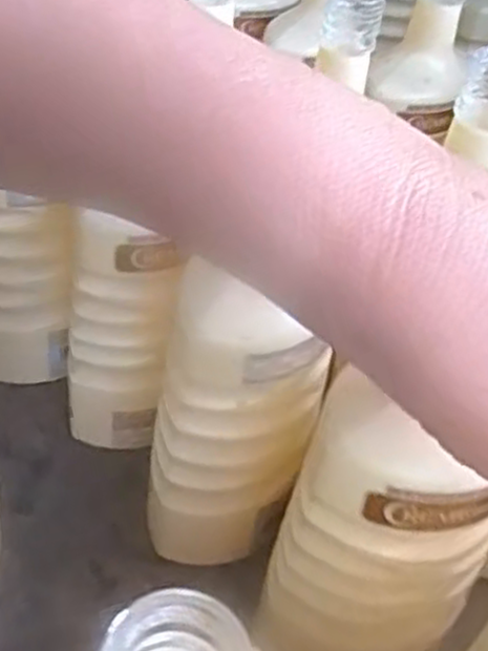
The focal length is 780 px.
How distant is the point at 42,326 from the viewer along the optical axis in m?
0.483

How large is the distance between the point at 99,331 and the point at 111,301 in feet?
0.087

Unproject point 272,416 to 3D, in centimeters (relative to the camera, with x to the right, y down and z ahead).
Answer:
(1.2, 3.9, 37.7)

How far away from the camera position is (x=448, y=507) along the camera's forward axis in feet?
1.016

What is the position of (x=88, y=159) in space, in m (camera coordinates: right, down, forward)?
(-0.039, -0.041, 0.189)

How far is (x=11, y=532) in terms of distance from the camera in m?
0.455

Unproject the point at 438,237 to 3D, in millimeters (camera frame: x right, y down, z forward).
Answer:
(40, -19, 165)

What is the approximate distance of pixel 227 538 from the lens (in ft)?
1.410

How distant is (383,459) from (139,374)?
186mm

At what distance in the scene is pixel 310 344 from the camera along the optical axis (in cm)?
35.4

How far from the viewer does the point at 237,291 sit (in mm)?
331

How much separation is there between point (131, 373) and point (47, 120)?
27.7 cm

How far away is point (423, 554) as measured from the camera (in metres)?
0.333

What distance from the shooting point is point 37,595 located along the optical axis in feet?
1.401

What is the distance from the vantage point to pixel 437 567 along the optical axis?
0.344 m

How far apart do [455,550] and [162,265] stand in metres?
0.179

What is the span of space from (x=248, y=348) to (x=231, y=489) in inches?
3.92

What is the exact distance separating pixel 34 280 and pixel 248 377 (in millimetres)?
170
